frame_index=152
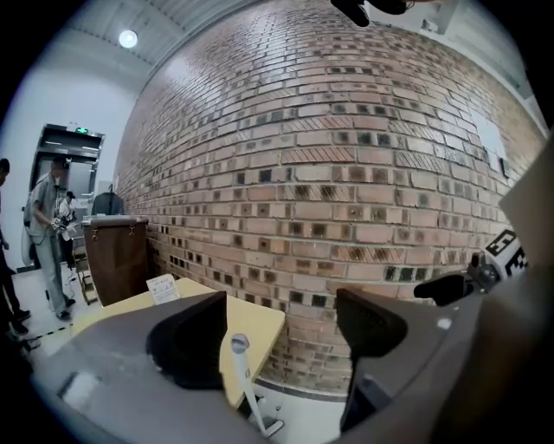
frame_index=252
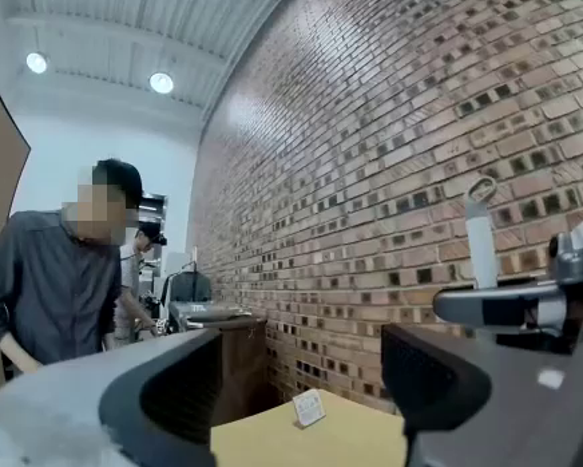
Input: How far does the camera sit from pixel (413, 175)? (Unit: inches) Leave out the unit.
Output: 23.4
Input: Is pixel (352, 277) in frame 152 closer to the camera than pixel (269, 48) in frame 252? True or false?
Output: True
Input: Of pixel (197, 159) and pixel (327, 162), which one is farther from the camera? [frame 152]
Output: pixel (197, 159)
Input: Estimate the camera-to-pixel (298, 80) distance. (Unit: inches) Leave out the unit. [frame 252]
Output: 48.7
